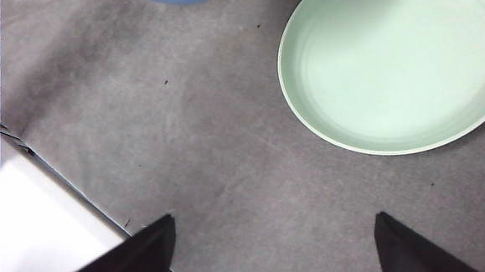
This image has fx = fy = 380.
end effector tip to the green plate at (404, 48) distance - 271 mm
